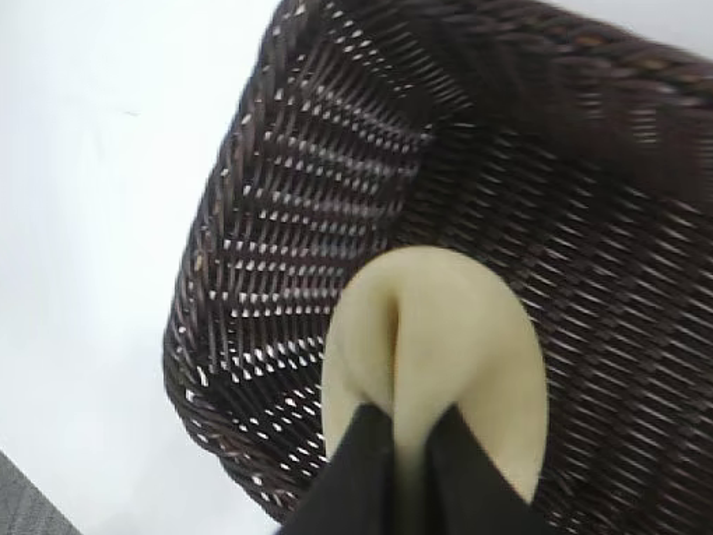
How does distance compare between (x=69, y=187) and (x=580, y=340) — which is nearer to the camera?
(x=580, y=340)

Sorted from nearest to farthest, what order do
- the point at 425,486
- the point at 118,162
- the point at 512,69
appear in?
the point at 425,486 < the point at 512,69 < the point at 118,162

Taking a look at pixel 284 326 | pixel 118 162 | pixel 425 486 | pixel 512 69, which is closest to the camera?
pixel 425 486

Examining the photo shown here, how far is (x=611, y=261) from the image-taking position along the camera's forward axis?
298mm

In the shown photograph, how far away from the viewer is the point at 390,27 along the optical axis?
267 millimetres

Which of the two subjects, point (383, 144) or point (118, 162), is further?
point (118, 162)

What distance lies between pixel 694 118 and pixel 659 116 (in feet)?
0.046

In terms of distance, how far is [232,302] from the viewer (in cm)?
29.7

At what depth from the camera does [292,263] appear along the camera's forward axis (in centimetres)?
31.3

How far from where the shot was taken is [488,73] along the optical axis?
26.3 cm

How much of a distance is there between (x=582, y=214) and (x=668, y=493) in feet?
0.388

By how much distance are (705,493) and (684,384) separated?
0.138 ft

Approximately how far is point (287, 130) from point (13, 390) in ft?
0.976

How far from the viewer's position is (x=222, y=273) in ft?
0.957

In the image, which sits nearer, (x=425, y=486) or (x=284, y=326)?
(x=425, y=486)

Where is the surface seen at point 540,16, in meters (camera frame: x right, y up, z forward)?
(0.058, 0.079, 0.224)

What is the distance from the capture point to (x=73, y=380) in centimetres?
44.9

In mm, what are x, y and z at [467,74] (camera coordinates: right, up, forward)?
(44, 76, 280)

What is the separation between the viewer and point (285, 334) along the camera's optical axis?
320 millimetres

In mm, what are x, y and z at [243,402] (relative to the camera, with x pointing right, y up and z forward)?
(-46, -55, 295)

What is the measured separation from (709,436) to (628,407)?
0.031m

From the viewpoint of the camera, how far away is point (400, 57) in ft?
0.941

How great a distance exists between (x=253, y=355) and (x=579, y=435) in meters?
0.141
